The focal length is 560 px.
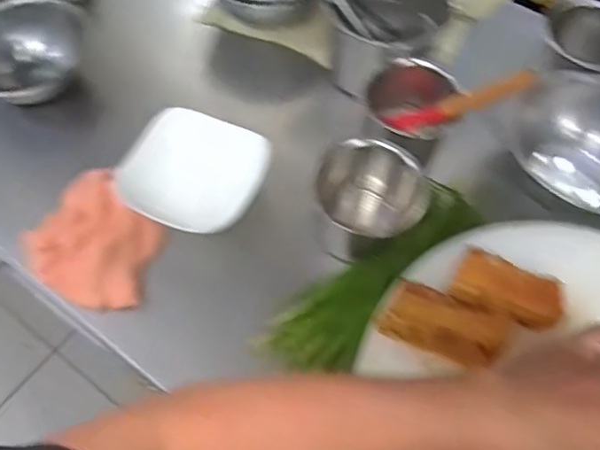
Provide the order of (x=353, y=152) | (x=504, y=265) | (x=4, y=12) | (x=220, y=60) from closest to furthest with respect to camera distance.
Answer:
1. (x=504, y=265)
2. (x=353, y=152)
3. (x=4, y=12)
4. (x=220, y=60)

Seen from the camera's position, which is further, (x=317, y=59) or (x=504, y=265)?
(x=317, y=59)

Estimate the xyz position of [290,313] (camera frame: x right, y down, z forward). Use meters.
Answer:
(-0.010, 0.089, 0.563)

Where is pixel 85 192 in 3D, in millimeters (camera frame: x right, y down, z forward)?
(-240, -36, 617)

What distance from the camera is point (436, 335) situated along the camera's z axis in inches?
17.61

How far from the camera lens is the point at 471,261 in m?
0.491

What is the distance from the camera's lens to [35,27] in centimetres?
72.5

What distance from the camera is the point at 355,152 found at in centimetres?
58.0

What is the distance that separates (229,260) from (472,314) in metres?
0.347

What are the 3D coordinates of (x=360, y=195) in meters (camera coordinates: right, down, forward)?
(0.069, -0.034, 0.642)

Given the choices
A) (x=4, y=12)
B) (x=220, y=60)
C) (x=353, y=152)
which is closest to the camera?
(x=353, y=152)

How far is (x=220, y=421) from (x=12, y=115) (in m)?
1.749

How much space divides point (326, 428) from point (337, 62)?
551 millimetres

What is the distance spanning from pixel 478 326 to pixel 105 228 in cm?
38.9

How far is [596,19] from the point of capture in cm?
71.2

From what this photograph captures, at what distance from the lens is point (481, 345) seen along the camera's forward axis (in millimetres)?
445

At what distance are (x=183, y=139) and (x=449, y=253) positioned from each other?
307 millimetres

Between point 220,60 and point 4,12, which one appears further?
point 220,60

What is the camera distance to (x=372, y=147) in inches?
22.72

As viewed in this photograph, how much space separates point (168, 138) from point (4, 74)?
0.957 ft

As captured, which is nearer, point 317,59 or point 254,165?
point 254,165

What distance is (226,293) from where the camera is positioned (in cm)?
72.2

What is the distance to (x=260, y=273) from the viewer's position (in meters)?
0.731
